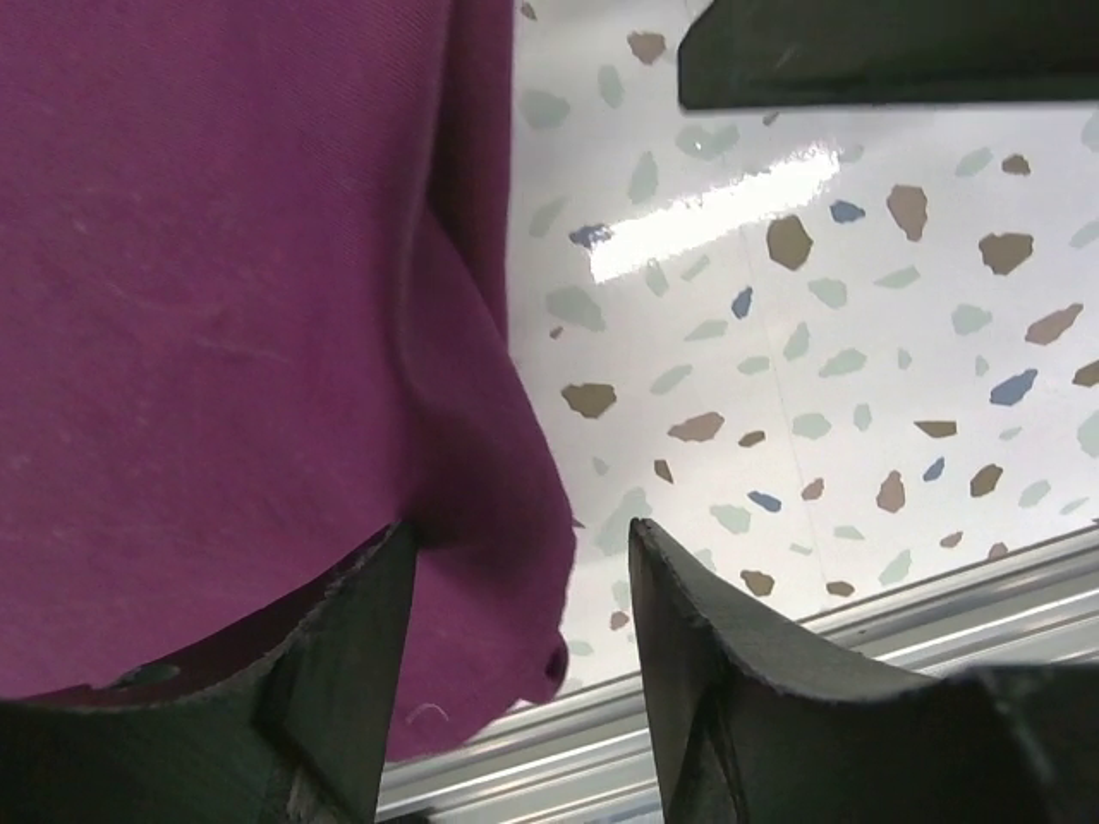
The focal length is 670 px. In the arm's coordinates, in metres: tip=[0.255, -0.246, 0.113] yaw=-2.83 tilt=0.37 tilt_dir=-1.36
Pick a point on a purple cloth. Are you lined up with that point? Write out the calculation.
Purple cloth: at (258, 369)
Spot straight below the gripper: (523, 497)
Error right in the image ≈ -0.062 m
Error up in the image ≈ 0.027 m
Image right, in the arm's axes = (cos(yaw), sin(yaw)) = (cos(-2.83), sin(-2.83)) = (-0.952, -0.307)
Image up, in the arm's axes = (-sin(yaw), cos(yaw)) = (0.307, -0.952)
Move = error right · image right + error up · image up = -0.062 · (-0.952, -0.307) + 0.027 · (0.307, -0.952) = (0.067, -0.007) m
Goal = tip + move = (0.255, -0.246) + (0.067, -0.007) = (0.322, -0.253) m
Length of the move = √(0.067² + (-0.007)²) = 0.067 m
Lined up (within 0.02 m)? 0.067 ≥ 0.02, so no
